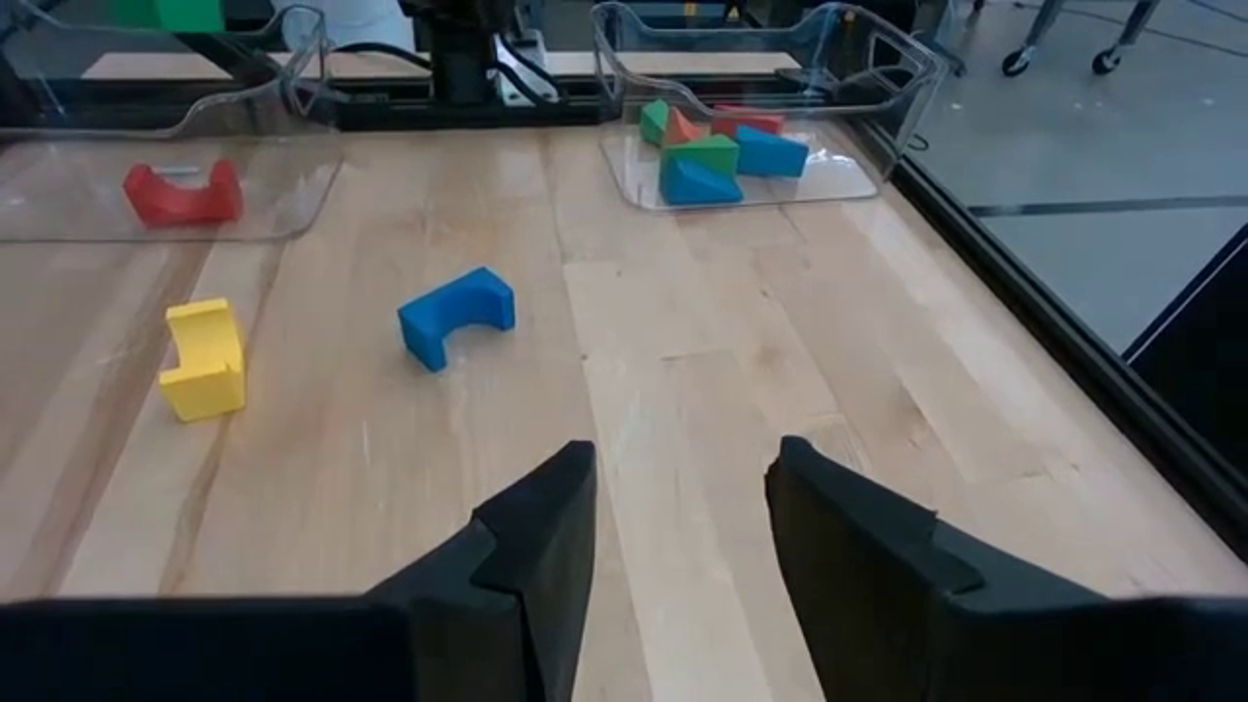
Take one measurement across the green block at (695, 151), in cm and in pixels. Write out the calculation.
Actual span ~ 6.2 cm
Endpoints: (665, 147), (738, 157)
Span in pixels = sqrt((738 - 665)**2 + (157 - 147)**2) = 74 px
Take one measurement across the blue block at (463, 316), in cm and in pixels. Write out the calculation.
Actual span ~ 6.7 cm
Endpoints: (406, 345), (512, 292)
Span in pixels = sqrt((512 - 406)**2 + (345 - 292)**2) = 119 px
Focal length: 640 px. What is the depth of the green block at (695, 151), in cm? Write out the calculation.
Distance = focal length * actual span / span in pixels = 640 * 6.2 / 74 = 53.6 cm
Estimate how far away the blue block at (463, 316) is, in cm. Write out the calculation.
Distance = focal length * actual span / span in pixels = 640 * 6.7 / 119 = 36.0 cm
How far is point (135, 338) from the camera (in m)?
0.362
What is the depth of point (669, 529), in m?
0.299
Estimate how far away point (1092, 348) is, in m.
0.388
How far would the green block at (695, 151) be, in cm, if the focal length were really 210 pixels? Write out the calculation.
Distance = focal length * actual span / span in pixels = 210 * 6.2 / 74 = 17.6 cm
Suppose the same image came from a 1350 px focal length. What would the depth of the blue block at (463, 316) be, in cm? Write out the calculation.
Distance = focal length * actual span / span in pixels = 1350 * 6.7 / 119 = 76.0 cm
